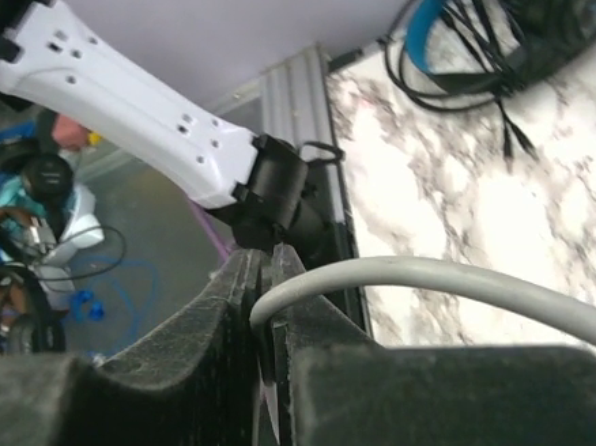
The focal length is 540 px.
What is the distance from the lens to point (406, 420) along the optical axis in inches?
1.22

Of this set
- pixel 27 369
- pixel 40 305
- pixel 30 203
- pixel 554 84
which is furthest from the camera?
pixel 30 203

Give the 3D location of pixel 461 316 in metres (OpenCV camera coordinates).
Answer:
(0.136, 0.077, 0.450)

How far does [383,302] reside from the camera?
19.40 inches

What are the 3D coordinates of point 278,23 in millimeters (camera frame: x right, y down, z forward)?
(-26, -258, 674)

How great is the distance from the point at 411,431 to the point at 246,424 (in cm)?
7.7

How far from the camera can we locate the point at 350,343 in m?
0.079

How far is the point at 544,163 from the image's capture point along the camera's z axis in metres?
0.471

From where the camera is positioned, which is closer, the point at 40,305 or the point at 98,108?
the point at 98,108

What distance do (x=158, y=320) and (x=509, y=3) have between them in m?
0.489

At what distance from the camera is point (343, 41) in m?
0.706

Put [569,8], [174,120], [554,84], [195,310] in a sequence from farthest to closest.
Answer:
[554,84], [569,8], [174,120], [195,310]

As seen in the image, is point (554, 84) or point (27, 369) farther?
point (554, 84)

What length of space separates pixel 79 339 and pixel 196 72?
386 mm

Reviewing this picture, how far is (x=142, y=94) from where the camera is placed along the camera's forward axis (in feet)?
1.237

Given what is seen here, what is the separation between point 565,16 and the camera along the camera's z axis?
1.464ft

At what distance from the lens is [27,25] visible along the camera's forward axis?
1.067ft

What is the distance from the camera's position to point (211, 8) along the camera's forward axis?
646 mm

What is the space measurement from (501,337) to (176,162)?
0.944ft

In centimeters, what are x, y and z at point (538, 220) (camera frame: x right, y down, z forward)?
(20.2, -0.2, 45.2)

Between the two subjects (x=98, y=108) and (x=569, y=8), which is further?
(x=569, y=8)

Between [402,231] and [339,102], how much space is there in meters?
0.204

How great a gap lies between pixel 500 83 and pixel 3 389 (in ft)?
1.715
